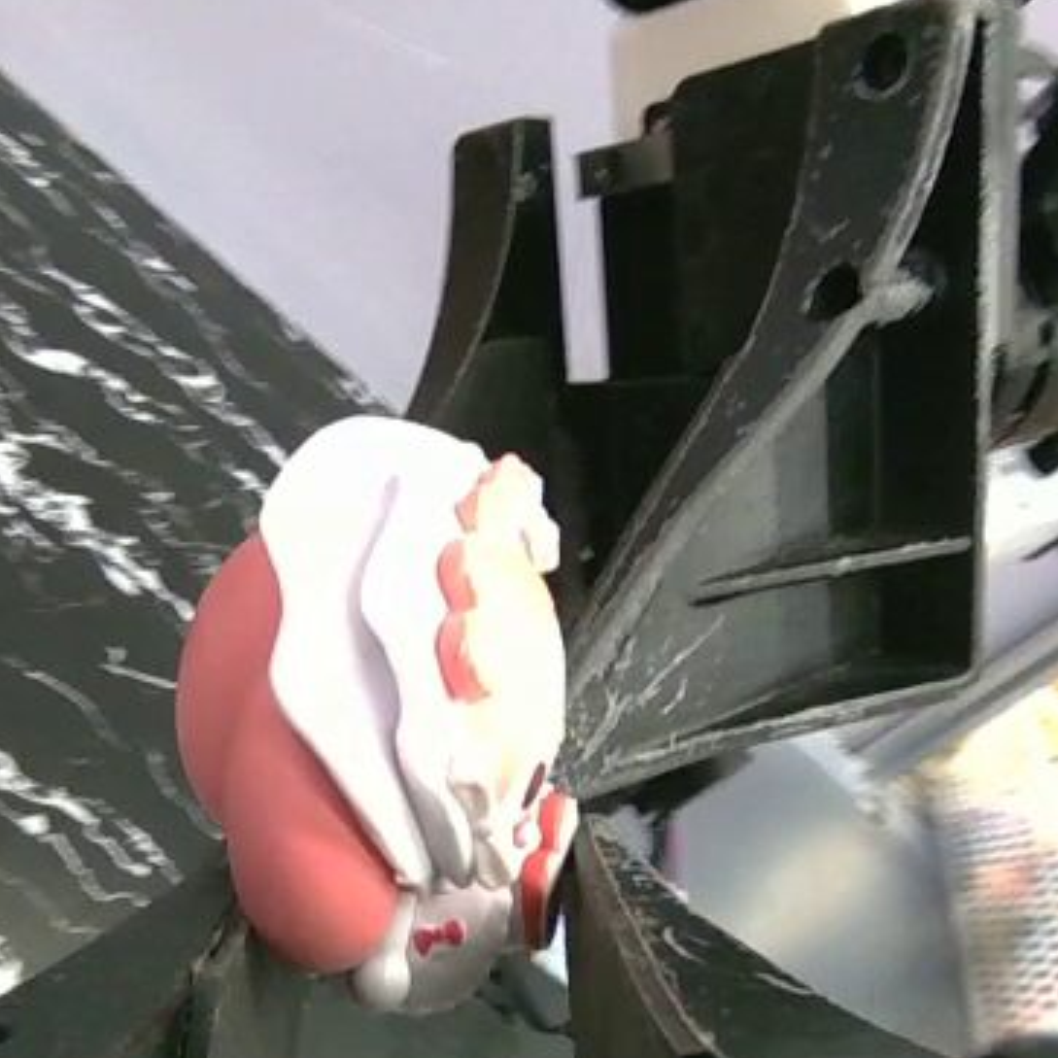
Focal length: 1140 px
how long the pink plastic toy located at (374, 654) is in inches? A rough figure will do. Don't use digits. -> Two inches.
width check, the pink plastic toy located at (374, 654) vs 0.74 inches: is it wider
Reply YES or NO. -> YES.
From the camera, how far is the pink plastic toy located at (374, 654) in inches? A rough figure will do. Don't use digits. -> Four inches.
